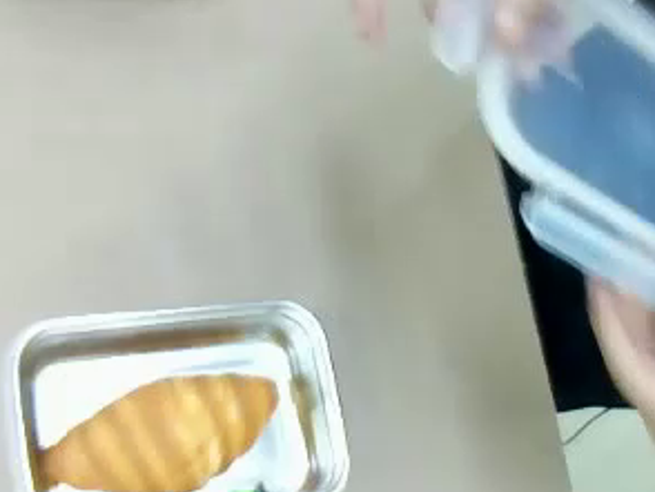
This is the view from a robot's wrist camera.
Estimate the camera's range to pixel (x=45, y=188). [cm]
Pixel (x=45, y=188) sits about 51.5 centimetres away.

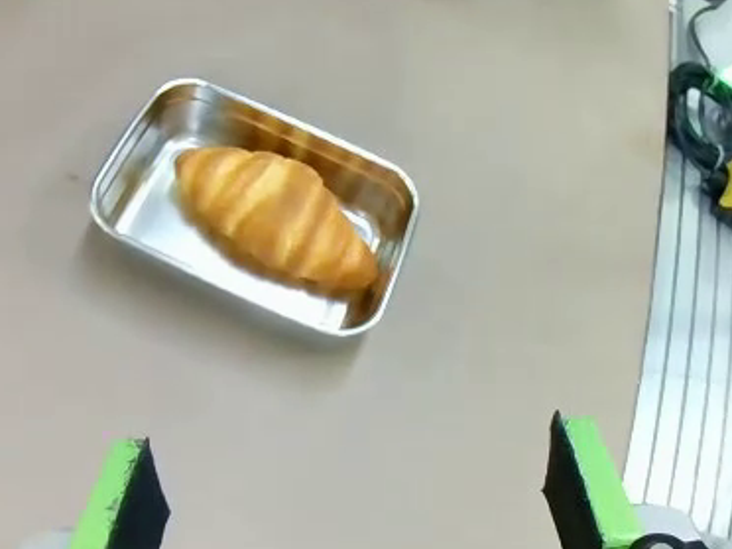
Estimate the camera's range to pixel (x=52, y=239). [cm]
Pixel (x=52, y=239) sits about 42.5 centimetres away.

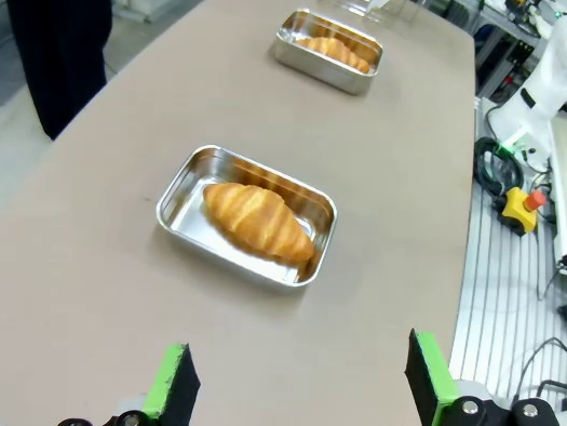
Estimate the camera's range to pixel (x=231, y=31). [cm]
Pixel (x=231, y=31) sits about 67.2 centimetres away.

